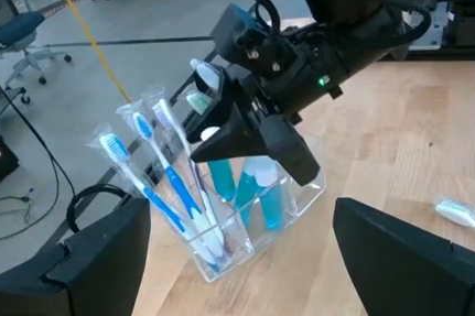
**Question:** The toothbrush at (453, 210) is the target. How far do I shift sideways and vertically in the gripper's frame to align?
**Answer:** 236 mm right, 126 mm down

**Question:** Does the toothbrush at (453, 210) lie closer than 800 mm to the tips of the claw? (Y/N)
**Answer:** Y

